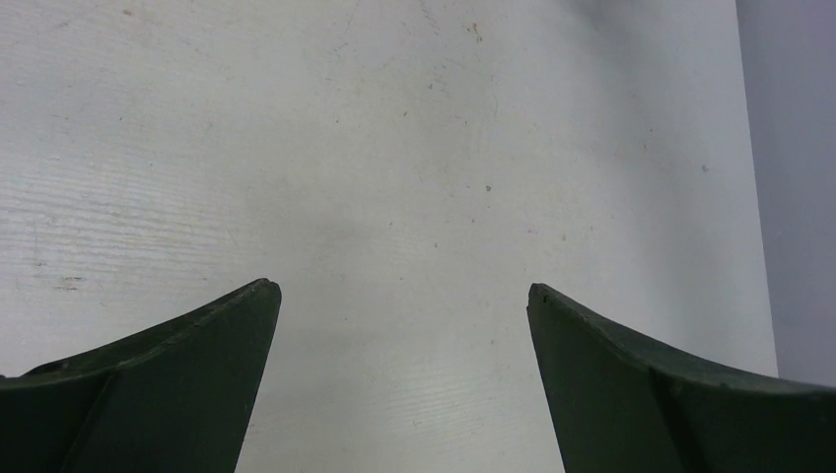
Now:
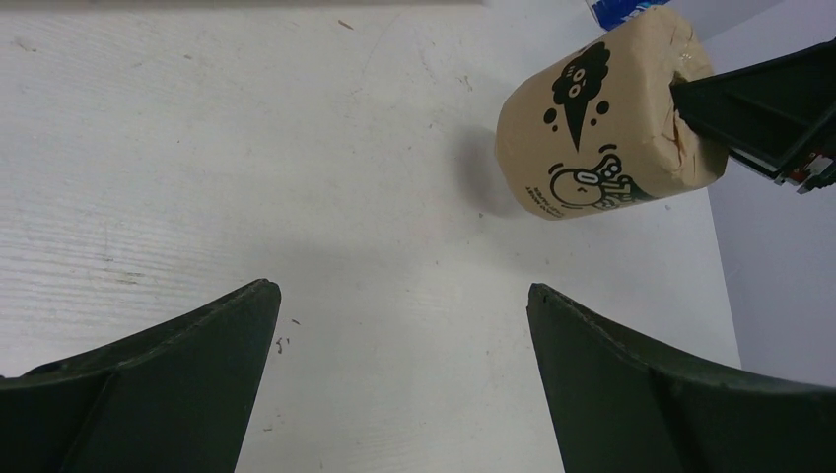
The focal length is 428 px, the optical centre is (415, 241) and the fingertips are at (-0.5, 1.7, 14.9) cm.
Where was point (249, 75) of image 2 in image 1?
[207, 32]
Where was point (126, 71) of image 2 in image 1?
[49, 33]
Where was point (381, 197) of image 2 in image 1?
[370, 173]
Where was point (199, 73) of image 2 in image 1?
[143, 32]
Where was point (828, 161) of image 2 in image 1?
out of view
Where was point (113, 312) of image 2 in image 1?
[50, 324]
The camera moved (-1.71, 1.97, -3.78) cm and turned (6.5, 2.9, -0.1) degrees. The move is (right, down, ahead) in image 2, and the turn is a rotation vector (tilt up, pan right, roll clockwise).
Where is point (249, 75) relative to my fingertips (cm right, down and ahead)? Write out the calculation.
Match in image 1: (207, 32)
Lens distortion: small
Corrected for the turn = (207, 32) rotated by (-6.5, -2.9, 0.1) degrees = (191, 84)
Disparity in x = 191 - 249 = -58 px
Pixels from centre = 191 - 415 = -224 px
Depth = (focal length · move right - pixels from centre · move ahead) / disparity = (428 · (-1.71) - (-224) · (-3.78)) / (-58) = (-731.88 - 846.72) / (-58) = -1578.6 / (-58) = 27.2 cm
Right of the camera ≈ -10.6 cm
Down from the camera ≈ -10.7 cm
Offset = (right, down, depth) - fingertips = (-10.6, -10.7, 27.2) - (-0.5, 1.7, 14.9) = (-10.1, -12.4, 12.3) cm
Between the fingers? no
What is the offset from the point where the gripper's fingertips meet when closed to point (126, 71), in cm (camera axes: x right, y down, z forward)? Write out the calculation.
Match in image 1: (49, 33)
Lens distortion: small
Corrected for the turn = (49, 33) rotated by (-6.5, -2.9, 0.1) degrees = (29, 82)
Disparity in x = 29 - 126 = -97 px
Pixels from centre = 29 - 415 = -386 px
Depth = (focal length · move right - pixels from centre · move ahead) / disparity = (428 · (-1.71) - (-386) · (-3.78)) / (-97) = (-731.88 - 1459.08) / (-97) = -2190.96 / (-97) = 22.6 cm
Right of the camera ≈ -15.5 cm
Down from the camera ≈ -9.1 cm
Offset = (right, down, depth) - fingertips = (-15.5, -9.1, 22.6) - (-0.5, 1.7, 14.9) = (-15.0, -10.8, 7.7) cm
Between the fingers? no
